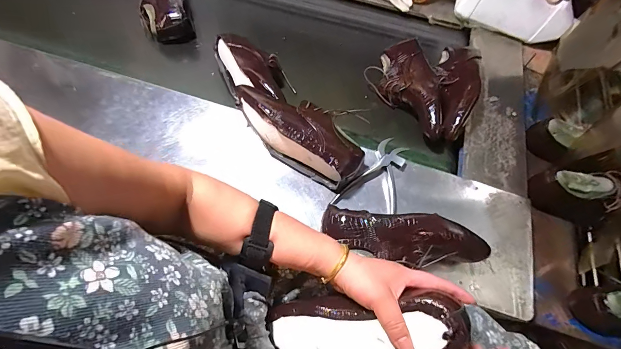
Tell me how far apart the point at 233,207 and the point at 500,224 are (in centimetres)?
48.6

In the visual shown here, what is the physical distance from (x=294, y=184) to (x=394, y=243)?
210mm

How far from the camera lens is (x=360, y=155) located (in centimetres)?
56.6

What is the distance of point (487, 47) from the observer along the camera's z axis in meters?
0.834

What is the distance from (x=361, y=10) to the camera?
2.842 ft

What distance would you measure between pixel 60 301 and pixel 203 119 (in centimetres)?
51.3

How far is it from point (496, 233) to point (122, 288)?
0.586 m

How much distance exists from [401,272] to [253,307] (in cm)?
18.3

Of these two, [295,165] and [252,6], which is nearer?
[295,165]

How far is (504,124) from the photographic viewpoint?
68.9cm

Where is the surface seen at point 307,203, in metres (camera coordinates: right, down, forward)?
(-0.006, 0.053, 0.574)

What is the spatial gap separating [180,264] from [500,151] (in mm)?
645

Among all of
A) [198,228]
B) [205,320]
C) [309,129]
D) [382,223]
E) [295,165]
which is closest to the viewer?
[205,320]

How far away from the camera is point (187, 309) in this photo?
229 millimetres

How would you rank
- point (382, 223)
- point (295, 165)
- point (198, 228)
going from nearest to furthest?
point (198, 228) → point (382, 223) → point (295, 165)

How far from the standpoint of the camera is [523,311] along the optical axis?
49.8cm

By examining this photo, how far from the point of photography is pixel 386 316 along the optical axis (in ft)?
1.088

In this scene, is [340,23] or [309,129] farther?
[340,23]

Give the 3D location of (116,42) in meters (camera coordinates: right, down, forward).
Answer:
(-0.607, -0.414, 0.985)

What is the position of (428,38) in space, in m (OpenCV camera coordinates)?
(0.319, -0.368, 0.849)

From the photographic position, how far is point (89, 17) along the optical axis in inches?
38.04

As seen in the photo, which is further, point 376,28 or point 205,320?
point 376,28

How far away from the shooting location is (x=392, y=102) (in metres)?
0.706
